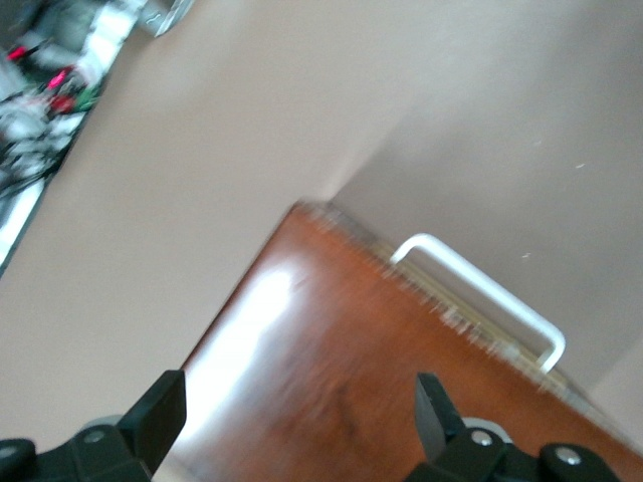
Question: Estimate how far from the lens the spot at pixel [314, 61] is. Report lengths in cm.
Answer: approx. 48.3 cm

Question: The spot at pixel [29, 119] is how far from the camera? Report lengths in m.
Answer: approx. 0.522 m

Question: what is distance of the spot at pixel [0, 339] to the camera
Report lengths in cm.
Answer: approx. 61.3 cm

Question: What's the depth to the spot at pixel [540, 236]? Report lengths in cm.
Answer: approx. 46.6 cm

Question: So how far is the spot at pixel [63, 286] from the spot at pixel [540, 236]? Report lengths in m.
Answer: approx. 0.667 m

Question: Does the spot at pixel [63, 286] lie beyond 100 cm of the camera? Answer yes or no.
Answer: no

